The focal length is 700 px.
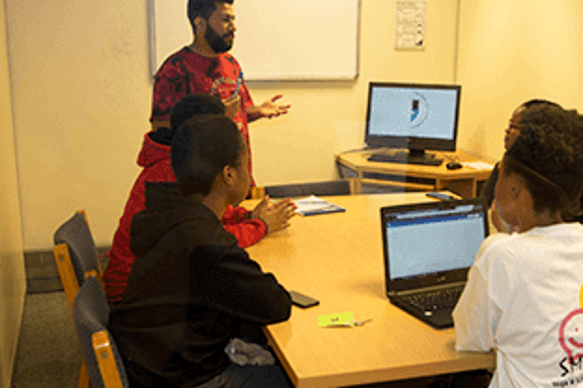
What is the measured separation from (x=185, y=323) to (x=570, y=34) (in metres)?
2.94

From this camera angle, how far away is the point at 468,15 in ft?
15.0

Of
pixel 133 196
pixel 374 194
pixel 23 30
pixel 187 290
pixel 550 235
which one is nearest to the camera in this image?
pixel 550 235

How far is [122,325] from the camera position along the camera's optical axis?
1936mm

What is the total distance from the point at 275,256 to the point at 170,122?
60cm

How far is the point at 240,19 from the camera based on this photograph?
13.8ft

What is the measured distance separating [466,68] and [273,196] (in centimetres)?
195

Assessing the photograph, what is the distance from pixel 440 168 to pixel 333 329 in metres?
2.33

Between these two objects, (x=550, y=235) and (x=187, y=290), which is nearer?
(x=550, y=235)

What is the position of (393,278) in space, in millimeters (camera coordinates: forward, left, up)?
(2109, -311, -259)

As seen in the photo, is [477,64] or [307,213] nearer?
[307,213]

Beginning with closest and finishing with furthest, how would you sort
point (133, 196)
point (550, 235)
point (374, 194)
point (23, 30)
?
1. point (550, 235)
2. point (133, 196)
3. point (374, 194)
4. point (23, 30)

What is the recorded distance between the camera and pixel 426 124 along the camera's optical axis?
420 cm

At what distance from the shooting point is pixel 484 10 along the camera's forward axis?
4.47 metres

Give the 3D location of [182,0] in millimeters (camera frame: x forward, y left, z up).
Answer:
(4276, 622, 1124)

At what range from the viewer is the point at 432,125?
4202mm

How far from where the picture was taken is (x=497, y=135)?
4457 mm

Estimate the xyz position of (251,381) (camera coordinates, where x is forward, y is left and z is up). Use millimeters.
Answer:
(1984, 110, -528)

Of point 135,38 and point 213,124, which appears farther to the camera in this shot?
point 135,38

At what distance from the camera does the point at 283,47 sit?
4379 mm

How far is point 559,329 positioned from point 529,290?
0.34ft

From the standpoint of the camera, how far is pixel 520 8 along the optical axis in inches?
166

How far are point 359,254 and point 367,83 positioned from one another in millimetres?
2234
